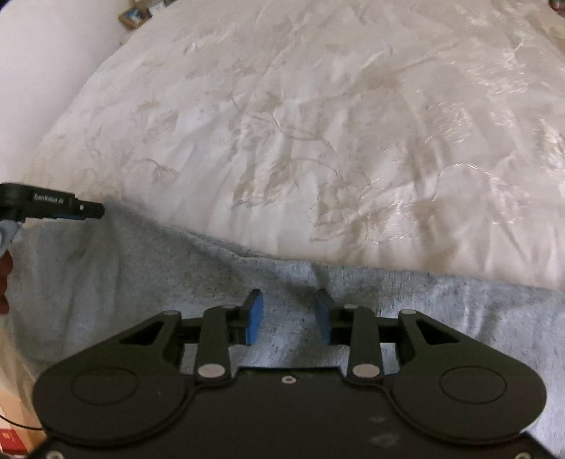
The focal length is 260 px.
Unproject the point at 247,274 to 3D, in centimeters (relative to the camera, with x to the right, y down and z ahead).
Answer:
(-2.7, 2.4, 17.1)

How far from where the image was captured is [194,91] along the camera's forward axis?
1.034 feet

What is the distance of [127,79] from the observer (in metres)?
0.44

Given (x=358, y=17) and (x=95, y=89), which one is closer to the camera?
(x=358, y=17)

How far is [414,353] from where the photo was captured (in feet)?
0.21

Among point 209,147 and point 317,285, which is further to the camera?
point 209,147

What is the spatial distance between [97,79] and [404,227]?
92.2 centimetres

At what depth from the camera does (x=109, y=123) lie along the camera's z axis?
36.7cm

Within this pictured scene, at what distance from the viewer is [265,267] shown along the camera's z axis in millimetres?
168

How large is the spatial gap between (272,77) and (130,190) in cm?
21.9

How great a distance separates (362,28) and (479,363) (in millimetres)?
427

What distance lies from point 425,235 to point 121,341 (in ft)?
0.60

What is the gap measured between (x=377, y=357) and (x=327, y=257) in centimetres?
11.5

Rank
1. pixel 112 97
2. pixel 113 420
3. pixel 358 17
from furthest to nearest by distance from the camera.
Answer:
pixel 112 97 > pixel 358 17 > pixel 113 420

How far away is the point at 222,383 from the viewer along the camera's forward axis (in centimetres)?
5.4

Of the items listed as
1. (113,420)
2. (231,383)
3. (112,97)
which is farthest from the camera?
(112,97)

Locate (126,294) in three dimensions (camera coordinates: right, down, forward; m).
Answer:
(-0.151, 0.052, 0.209)

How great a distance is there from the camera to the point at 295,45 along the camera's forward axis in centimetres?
30.3

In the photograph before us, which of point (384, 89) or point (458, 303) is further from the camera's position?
point (384, 89)

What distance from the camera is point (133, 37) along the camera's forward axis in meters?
0.66

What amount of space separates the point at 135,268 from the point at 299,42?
36.4 cm

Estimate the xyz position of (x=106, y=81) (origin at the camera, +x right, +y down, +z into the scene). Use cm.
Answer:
(-50.0, -43.3, 49.9)

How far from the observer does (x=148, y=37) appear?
58.1 centimetres
